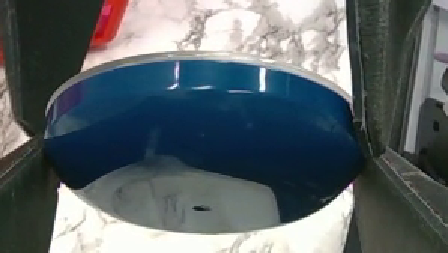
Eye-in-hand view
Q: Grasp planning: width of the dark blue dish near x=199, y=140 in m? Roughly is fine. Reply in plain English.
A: 0.07 metres or so.
